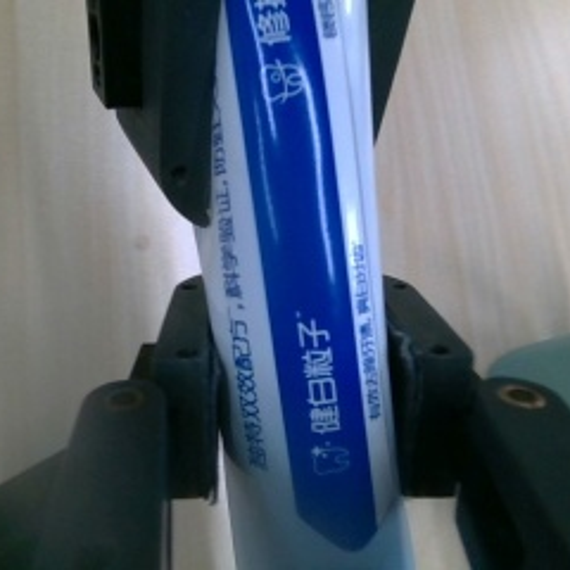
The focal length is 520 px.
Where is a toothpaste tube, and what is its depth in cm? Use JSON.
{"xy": [288, 243], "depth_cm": 6.3}
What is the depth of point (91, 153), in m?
0.201
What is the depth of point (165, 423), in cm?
6.6
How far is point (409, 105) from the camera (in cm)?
24.5
